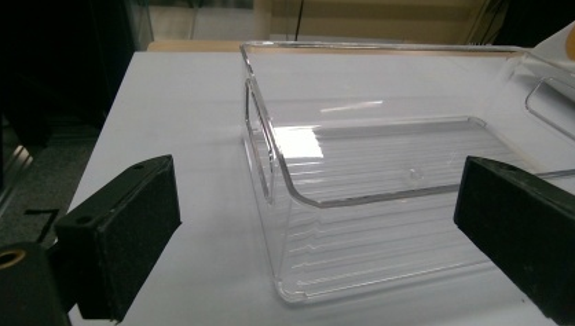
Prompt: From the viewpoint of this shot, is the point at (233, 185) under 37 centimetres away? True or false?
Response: True

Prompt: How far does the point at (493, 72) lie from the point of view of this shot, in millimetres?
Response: 282

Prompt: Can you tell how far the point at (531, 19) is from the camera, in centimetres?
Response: 129

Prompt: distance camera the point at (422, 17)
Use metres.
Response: 1.64

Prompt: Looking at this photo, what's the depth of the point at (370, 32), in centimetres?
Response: 163

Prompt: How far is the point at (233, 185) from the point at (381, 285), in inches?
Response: 5

